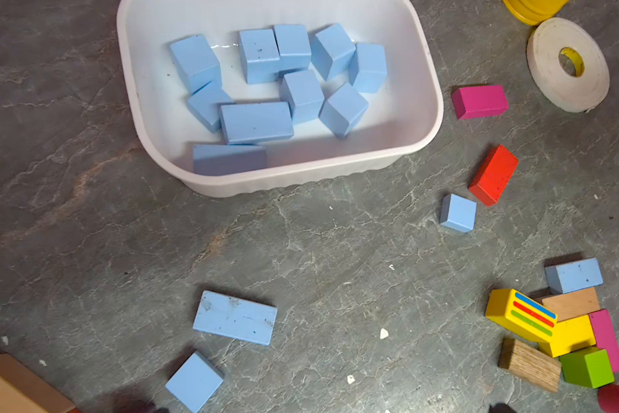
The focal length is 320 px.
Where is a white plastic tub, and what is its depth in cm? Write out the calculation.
Position in the image: (176, 4)
Edges: (128, 94), (425, 41)
Size in the image = √((425 - 128)² + (94 - 41)²) = 302 px
Real size ≈ 24.5 cm
Distance = focal length × real size / size in the image = 320 × 24.5 / 302 = 26.0 cm
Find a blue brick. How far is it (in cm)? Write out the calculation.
Position in the image: (195, 382)
Edges: (179, 368), (211, 396)
Size in the image = √((211 - 179)² + (396 - 368)²) = 43 px
Real size ≈ 3.0 cm
Distance = focal length × real size / size in the image = 320 × 3.0 / 43 = 22.3 cm
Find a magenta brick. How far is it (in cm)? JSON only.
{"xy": [478, 101], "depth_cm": 35.5}
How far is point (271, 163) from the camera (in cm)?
29.5
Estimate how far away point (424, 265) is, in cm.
31.8
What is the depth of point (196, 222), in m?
0.272
